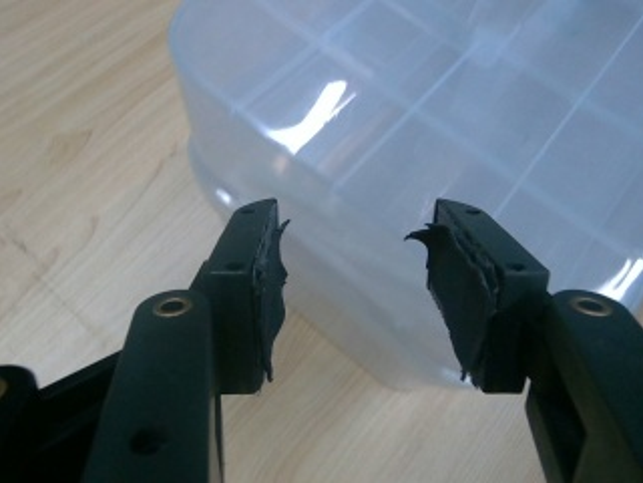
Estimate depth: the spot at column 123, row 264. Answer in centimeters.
30.5cm
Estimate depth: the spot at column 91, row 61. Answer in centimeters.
37.3cm
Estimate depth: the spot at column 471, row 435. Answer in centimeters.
27.5cm
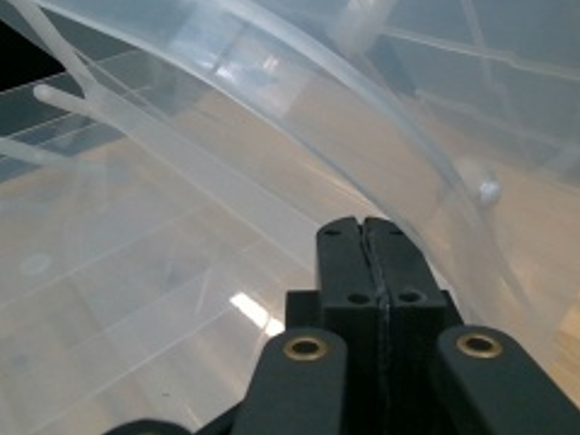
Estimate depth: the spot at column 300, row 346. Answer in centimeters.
7.3cm
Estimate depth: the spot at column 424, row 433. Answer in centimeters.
8.0cm
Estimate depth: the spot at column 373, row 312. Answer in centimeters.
7.9cm
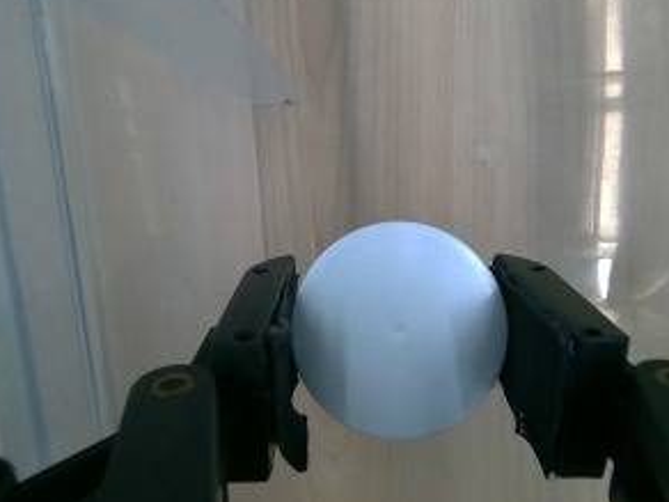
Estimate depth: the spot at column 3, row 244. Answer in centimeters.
16.1cm
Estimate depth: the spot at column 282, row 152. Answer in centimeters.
15.0cm
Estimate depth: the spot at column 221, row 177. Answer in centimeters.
15.3cm
